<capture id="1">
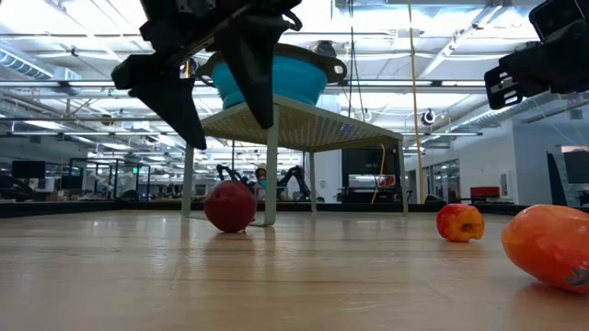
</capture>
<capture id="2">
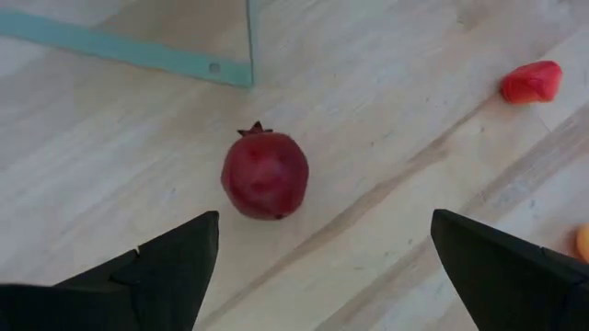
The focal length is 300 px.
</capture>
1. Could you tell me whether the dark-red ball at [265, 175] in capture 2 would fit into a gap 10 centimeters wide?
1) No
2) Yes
2) Yes
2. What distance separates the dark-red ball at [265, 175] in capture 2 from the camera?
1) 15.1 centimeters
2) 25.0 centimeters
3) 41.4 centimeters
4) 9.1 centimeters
1) 15.1 centimeters
